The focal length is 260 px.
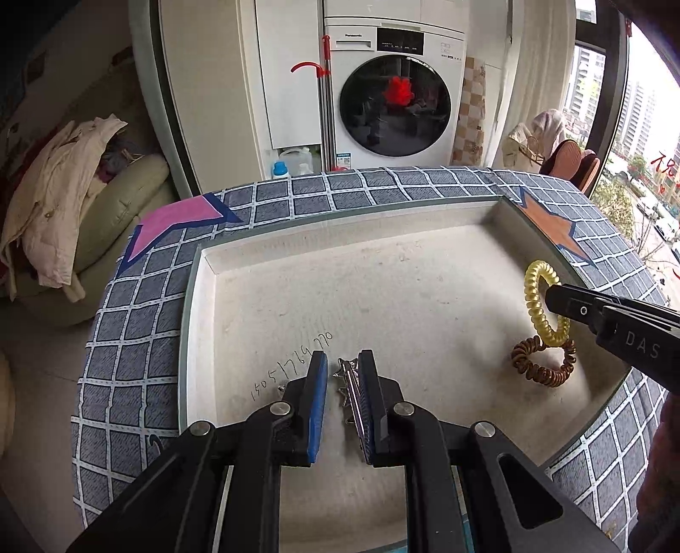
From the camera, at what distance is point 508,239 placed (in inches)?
8.81

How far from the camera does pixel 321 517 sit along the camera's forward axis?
0.322 feet

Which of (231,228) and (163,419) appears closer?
(163,419)

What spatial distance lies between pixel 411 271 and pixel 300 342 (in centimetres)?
10.0

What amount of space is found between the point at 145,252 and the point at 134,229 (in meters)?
0.069

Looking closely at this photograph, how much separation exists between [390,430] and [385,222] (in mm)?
175

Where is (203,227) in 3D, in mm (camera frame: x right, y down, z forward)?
(-154, -70, 256)

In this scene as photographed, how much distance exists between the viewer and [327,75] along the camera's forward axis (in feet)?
2.146

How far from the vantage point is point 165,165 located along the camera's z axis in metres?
0.725

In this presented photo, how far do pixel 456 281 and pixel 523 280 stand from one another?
0.071 metres

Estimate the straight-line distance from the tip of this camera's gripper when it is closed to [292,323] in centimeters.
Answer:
5.7

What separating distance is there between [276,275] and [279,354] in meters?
0.068

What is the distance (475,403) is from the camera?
5.28 inches

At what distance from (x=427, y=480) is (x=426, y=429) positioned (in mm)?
19

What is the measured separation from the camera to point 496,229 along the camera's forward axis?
23.5 centimetres

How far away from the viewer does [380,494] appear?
0.106 m

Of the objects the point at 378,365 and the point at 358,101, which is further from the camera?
the point at 358,101

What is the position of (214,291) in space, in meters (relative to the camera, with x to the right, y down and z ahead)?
(-0.103, 0.000, 0.193)

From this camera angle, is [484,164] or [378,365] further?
[484,164]

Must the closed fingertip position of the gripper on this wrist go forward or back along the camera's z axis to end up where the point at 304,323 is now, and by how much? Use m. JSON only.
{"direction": "forward", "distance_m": 0.044}

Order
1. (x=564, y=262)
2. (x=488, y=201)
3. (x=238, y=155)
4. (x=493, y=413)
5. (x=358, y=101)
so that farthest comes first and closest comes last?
(x=358, y=101)
(x=238, y=155)
(x=488, y=201)
(x=564, y=262)
(x=493, y=413)

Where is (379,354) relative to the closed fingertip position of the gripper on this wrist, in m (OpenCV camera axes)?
(0.023, 0.004, 0.028)

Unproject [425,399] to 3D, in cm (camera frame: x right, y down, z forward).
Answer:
(4.8, 6.3, 13.9)

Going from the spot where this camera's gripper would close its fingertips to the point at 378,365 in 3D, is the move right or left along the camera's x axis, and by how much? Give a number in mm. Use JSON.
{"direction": "right", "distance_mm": 22}

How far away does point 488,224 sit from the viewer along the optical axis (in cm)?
23.9

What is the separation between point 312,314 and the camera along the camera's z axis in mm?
178

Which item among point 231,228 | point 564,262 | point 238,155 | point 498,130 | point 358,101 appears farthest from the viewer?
point 498,130
